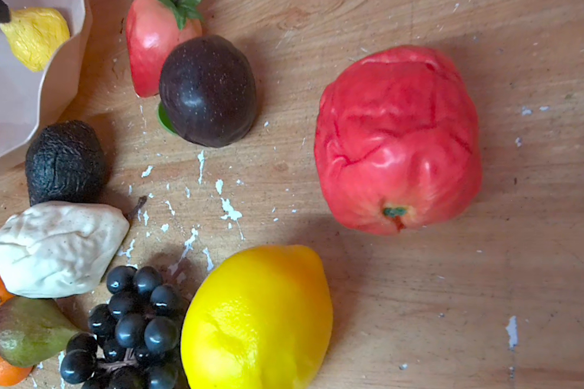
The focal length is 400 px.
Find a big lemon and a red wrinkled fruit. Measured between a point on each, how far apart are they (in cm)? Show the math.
Big lemon: pixel (257, 334), depth ≈ 17.1 cm
Red wrinkled fruit: pixel (398, 140), depth ≈ 14.5 cm
Difference in the image plane ≈ 8.8 cm
Depth difference = 17.1 - 14.5 = 2.6 cm
Straight-line distance = √(difference in the image plane² + depth difference²) = √(8.8² + 2.6²) = 9.2 cm
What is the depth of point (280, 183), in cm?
24.9
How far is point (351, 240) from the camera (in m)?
0.218
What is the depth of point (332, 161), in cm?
16.9
